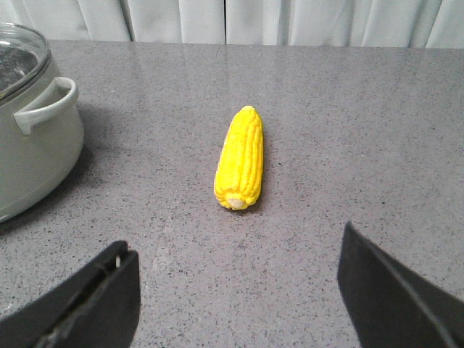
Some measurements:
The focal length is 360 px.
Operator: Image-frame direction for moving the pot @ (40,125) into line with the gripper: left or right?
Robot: right
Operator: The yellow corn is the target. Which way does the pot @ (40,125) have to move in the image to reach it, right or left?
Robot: right
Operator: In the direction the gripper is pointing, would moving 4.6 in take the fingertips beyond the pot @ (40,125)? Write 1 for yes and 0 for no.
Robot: 0
